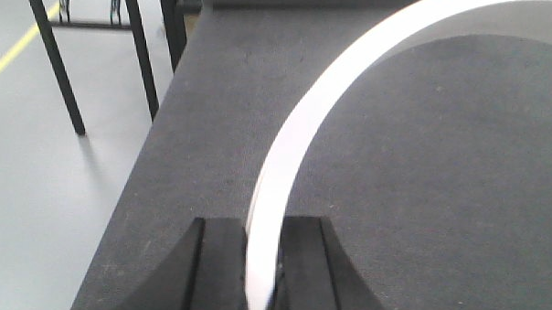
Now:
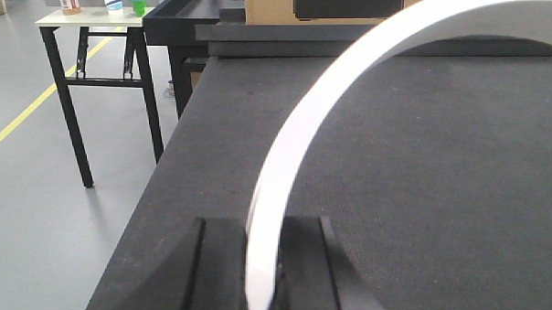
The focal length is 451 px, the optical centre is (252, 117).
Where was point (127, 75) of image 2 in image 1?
[115, 17]
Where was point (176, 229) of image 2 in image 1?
[166, 229]
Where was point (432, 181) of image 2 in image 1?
[456, 171]
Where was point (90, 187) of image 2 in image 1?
[83, 135]
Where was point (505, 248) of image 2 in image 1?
[540, 260]
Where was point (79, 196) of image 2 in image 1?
[72, 144]
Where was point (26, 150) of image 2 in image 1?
[15, 93]
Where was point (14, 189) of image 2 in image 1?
[3, 135]
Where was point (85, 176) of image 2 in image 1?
[76, 124]
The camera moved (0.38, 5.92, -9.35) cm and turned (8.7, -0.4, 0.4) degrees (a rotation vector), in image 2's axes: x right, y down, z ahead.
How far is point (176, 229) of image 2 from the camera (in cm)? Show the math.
In image 1: (166, 229)
Lens distortion: small
With the camera's turn undone = (166, 229) rotated by (-8.7, 0.4, -0.4) degrees = (166, 306)
Parallax in y = 306 - 229 = 77 px
Pixels from centre = 306 - 117 = 189 px
Depth = (focal length * move down - pixels from centre * move ahead) / parallax = (451 * 5.92 - 189 * (-9.35)) / 77 = (2669.92 - (-1767.15)) / 77 = 4437.07 / 77 = 57.6 cm
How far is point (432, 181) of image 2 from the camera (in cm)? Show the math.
In image 1: (456, 171)
Lens distortion: small
With the camera's turn undone = (456, 171) rotated by (-8.7, 0.4, -0.4) degrees = (467, 241)
Parallax in y = 241 - 181 = 60 px
Pixels from centre = 241 - 117 = 124 px
Depth = (focal length * move down - pixels from centre * move ahead) / parallax = (451 * 5.92 - 124 * (-9.35)) / 60 = (2669.92 - (-1159.4)) / 60 = 3829.32 / 60 = 63.8 cm
